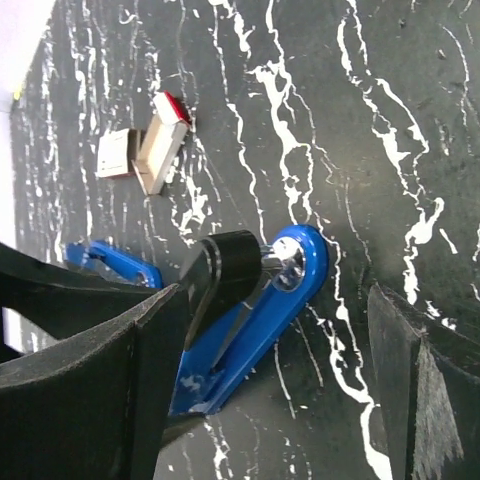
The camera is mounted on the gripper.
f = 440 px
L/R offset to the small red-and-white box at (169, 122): 84 mm to the left
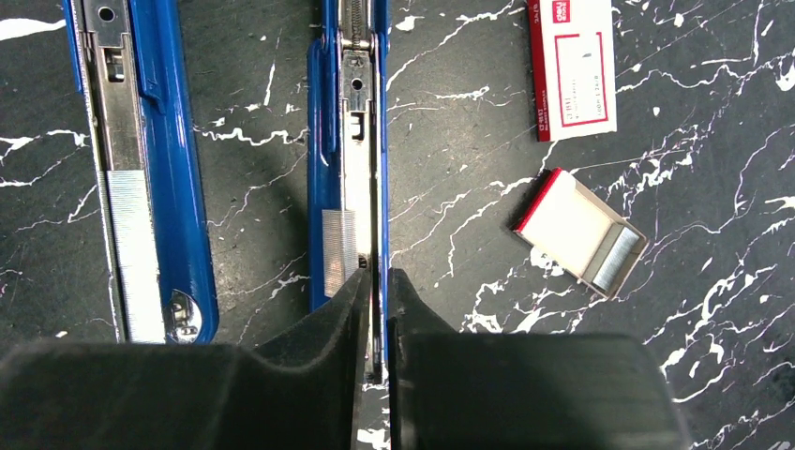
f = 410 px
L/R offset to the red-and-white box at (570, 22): 90 mm to the right
